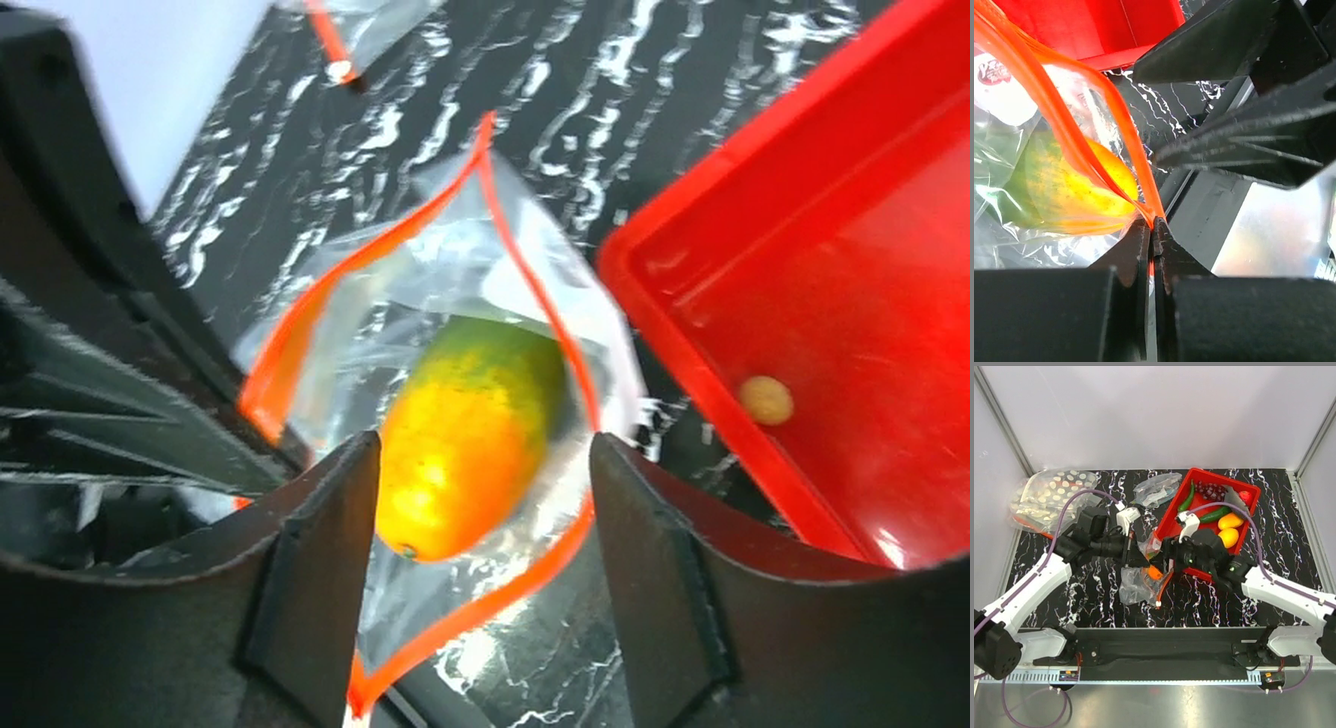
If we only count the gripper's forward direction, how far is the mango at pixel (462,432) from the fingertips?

5.1 cm

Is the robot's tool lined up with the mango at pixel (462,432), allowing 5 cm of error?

No

